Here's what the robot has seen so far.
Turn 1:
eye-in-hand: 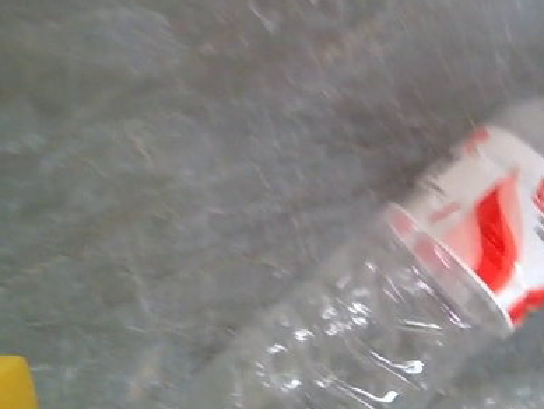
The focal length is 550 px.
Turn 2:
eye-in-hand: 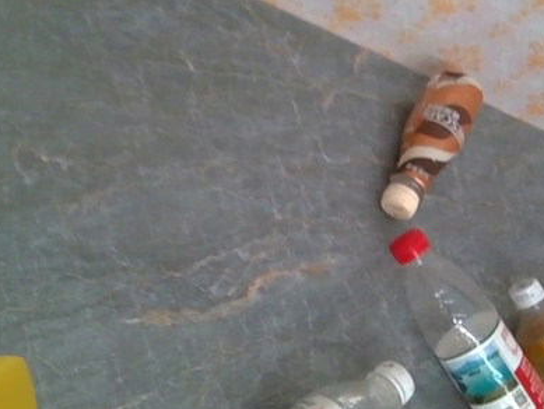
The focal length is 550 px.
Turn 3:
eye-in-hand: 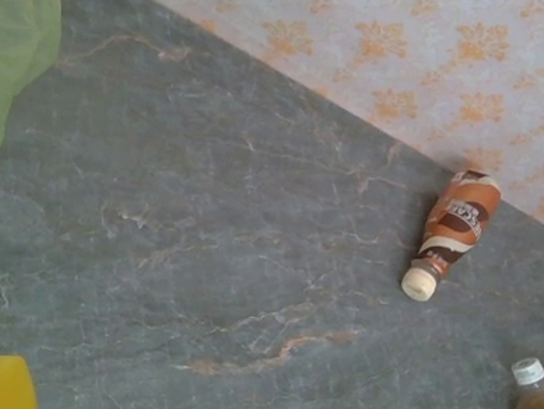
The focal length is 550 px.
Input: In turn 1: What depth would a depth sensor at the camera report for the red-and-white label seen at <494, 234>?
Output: 17.8 cm or so.
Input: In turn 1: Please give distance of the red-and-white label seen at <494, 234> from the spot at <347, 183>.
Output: My estimate is 8.3 cm.
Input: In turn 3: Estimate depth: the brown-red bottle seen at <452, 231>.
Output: It's roughly 56.8 cm from the lens.
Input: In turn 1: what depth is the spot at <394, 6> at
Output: Roughly 25.9 cm.
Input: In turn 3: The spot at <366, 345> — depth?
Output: I'd estimate 52.2 cm.
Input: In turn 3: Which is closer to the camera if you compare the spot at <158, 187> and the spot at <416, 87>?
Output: The spot at <158, 187>, it seems.
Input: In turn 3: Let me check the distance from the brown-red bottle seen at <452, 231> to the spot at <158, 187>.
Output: It's about 30.4 cm.
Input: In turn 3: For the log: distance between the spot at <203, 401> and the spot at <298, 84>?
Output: approx 33.3 cm
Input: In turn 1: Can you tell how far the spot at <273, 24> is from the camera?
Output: 26.2 cm or so.
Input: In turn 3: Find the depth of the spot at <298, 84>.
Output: I'd say 59.0 cm.
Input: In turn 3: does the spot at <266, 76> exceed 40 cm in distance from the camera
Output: Yes
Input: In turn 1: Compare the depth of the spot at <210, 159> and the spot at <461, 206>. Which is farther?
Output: The farther one is the spot at <210, 159>.
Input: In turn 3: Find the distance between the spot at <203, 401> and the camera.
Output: Estimated at 42.6 cm.
